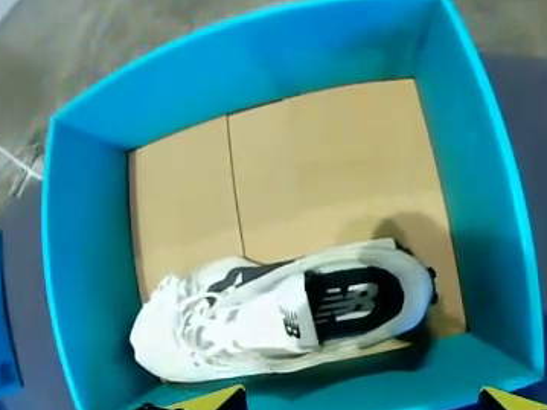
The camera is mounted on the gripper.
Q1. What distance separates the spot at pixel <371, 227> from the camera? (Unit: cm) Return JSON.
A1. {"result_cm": 30.5}

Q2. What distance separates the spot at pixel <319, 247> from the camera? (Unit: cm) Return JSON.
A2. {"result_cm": 31.4}

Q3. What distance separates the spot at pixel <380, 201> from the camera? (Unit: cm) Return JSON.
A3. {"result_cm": 30.7}

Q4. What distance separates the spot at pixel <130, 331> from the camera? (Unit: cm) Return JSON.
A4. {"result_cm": 31.8}

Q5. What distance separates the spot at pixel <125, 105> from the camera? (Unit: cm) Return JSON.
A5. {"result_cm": 29.6}

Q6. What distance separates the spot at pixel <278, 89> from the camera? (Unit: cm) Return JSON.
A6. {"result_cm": 33.2}

